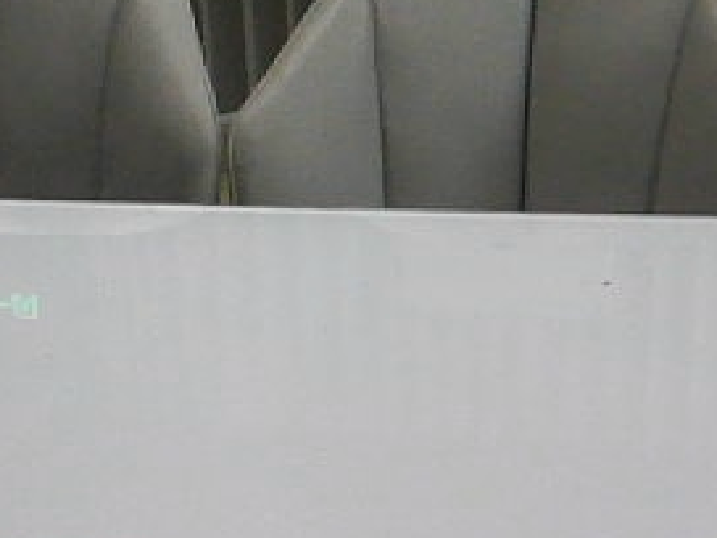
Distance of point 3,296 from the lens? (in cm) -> It's roughly 75.5 cm from the lens.
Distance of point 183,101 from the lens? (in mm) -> The camera is 1098 mm from point 183,101.
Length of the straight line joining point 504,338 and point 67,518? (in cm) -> It comes to 25.2 cm.
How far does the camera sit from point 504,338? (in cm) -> 66.8 cm.
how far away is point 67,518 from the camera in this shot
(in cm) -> Roughly 51.8 cm from the viewpoint.
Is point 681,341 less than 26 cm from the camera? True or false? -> False
